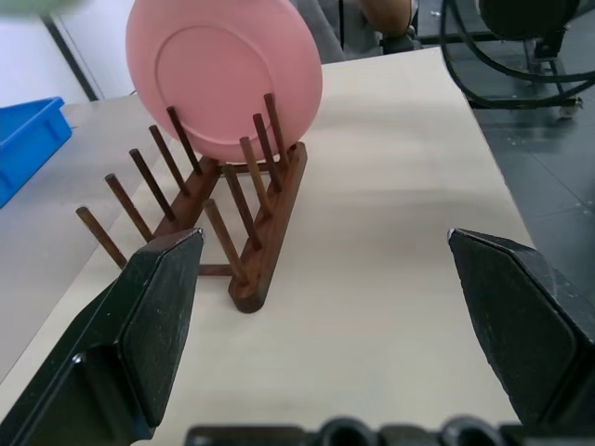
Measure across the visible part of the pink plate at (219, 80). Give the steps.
Actual size ≈ 18.0 cm
Edges: (133, 80), (322, 80)
Size in pixels = 322 - 133 = 189 px
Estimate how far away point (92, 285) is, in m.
0.31
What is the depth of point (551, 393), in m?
0.07
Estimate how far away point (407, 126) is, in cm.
41.2
